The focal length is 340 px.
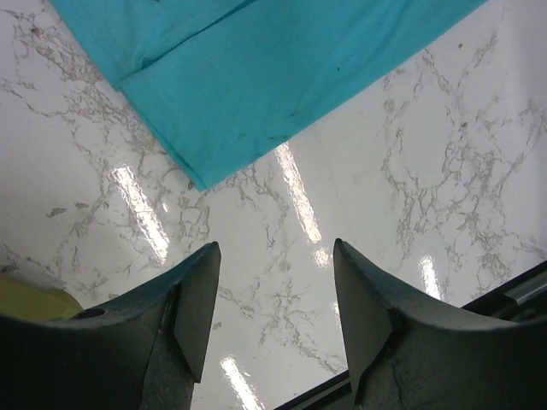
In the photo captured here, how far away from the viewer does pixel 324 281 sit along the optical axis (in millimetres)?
367

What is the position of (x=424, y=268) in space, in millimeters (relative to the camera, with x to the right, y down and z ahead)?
(175, 75, 400)

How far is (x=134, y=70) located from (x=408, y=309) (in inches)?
10.80

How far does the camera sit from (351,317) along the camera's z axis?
114mm

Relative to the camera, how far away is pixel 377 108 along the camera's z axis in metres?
0.33

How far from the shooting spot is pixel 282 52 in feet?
0.96

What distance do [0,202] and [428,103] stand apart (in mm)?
402

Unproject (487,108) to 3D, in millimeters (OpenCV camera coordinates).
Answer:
(231, -109, 366)

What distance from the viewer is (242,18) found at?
0.28 metres

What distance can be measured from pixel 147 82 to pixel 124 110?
1.18 inches

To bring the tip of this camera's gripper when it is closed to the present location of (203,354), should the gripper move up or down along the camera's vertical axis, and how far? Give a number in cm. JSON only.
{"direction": "down", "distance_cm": 3.4}

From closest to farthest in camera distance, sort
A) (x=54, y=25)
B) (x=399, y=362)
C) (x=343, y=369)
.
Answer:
(x=399, y=362) < (x=54, y=25) < (x=343, y=369)

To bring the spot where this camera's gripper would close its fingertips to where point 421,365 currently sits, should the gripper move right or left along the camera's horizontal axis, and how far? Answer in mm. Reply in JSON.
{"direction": "right", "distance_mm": 27}

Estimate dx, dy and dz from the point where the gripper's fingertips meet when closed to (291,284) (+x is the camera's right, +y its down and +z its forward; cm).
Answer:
(1.6, 6.5, 20.9)

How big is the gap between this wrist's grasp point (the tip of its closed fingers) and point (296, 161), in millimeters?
186

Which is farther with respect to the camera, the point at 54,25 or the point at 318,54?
the point at 318,54

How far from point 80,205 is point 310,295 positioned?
241 millimetres

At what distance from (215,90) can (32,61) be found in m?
0.14

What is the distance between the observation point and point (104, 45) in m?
0.26

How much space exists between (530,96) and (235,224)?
1.185ft

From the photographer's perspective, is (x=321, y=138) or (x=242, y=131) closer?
(x=242, y=131)

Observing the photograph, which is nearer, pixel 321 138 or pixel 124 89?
pixel 124 89

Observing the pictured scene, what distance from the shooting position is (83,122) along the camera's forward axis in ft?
0.88

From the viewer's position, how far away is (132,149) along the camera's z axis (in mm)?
283

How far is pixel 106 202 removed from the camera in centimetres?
28.8

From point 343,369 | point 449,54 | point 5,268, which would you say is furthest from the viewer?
point 343,369

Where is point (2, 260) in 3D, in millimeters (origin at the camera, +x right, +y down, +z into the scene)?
(-232, 46, 278)
